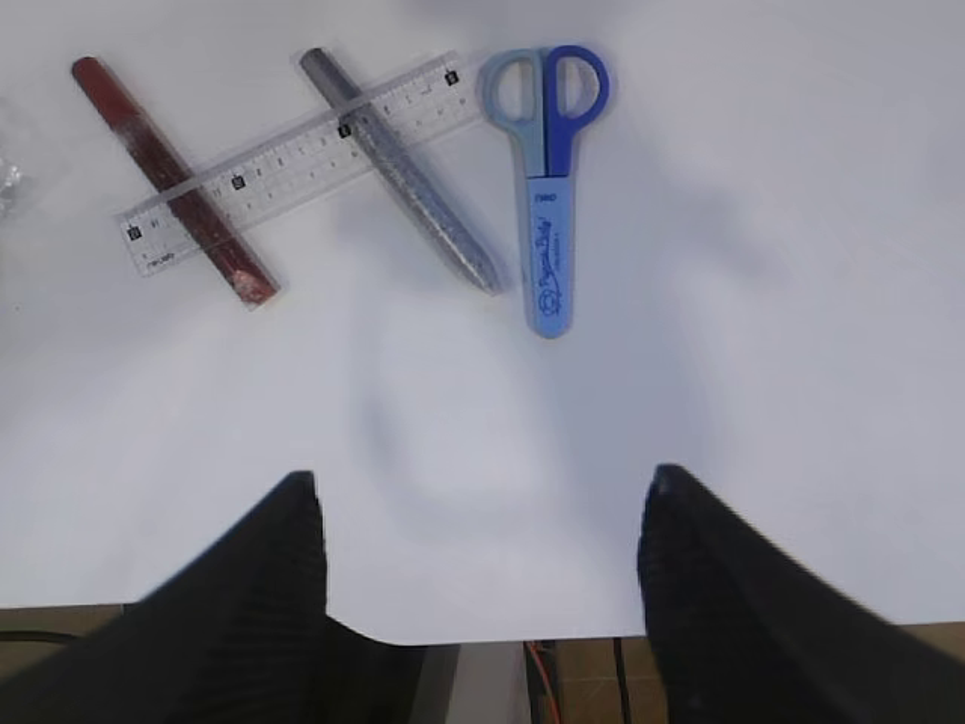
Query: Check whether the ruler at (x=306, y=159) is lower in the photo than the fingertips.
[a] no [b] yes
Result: [a] no
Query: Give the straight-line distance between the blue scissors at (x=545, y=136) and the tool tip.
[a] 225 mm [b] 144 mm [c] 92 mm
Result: [a] 225 mm
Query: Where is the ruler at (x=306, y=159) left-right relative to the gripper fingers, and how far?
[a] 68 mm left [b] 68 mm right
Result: [a] 68 mm left
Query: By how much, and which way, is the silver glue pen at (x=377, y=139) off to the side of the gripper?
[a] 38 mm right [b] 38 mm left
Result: [b] 38 mm left
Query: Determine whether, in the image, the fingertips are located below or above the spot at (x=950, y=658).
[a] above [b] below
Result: [a] above
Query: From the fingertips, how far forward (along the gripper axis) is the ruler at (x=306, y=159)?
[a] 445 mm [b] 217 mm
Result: [b] 217 mm
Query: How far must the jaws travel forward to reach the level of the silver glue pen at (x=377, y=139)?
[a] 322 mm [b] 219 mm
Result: [b] 219 mm
